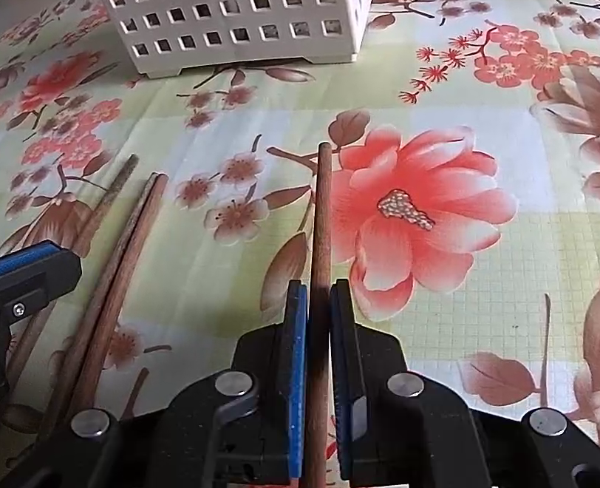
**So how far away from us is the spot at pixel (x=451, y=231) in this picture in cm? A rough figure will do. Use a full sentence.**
The estimated depth of the spot at pixel (x=451, y=231) from the camera is 15 cm.

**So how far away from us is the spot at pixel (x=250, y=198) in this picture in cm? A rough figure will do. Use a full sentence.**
The estimated depth of the spot at pixel (x=250, y=198) from the camera is 19 cm.

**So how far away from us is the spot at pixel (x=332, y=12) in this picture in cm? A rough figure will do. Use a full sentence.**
The estimated depth of the spot at pixel (x=332, y=12) from the camera is 20 cm.

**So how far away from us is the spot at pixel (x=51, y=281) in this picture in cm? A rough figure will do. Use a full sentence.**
The estimated depth of the spot at pixel (x=51, y=281) from the camera is 16 cm.

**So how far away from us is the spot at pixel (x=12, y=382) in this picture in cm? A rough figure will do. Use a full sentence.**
The estimated depth of the spot at pixel (x=12, y=382) from the camera is 16 cm.

